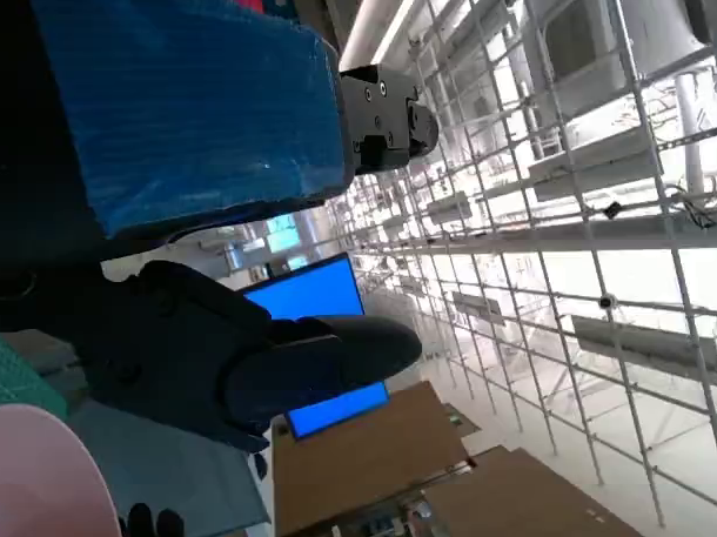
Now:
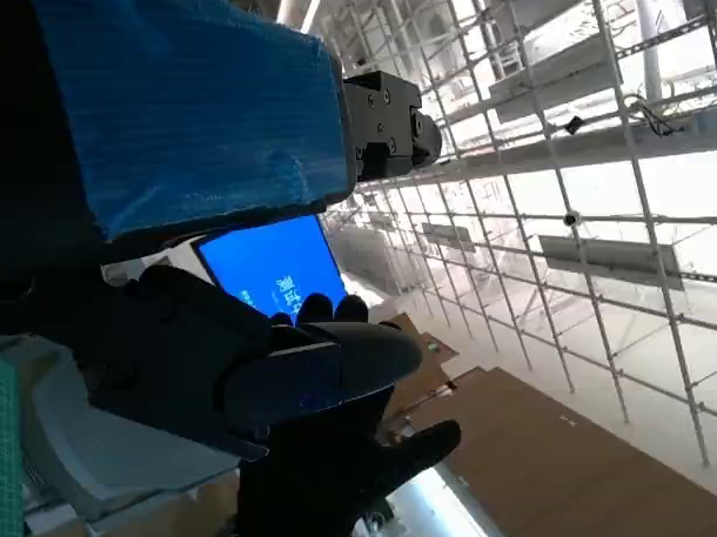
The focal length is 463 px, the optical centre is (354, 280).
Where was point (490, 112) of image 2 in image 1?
[528, 190]
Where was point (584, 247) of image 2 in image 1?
[619, 332]
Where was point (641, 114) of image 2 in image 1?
[681, 205]
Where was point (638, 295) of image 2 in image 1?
[676, 387]
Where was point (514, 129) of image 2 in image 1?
[551, 209]
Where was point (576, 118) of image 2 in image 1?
[615, 203]
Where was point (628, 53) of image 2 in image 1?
[669, 146]
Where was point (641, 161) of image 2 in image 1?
[681, 251]
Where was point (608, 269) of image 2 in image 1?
[644, 357]
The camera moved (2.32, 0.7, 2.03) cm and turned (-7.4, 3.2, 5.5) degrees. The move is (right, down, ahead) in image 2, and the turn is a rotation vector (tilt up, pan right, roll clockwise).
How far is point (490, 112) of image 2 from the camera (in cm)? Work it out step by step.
Same point in image 1: (528, 190)
Lens distortion: small
Without the rotation = (528, 190) rotated by (7.4, -3.2, -5.5) degrees = (492, 113)
Shift in x = 492 - 490 = 2 px, too small to triangulate
Estimated depth: about 322.9 cm
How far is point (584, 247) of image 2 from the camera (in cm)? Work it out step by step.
Same point in image 1: (619, 332)
Lens distortion: small
Without the rotation = (619, 332) rotated by (7.4, -3.2, -5.5) degrees = (586, 248)
Shift in x = 586 - 584 = 2 px, too small to triangulate
Estimated depth: about 295.1 cm
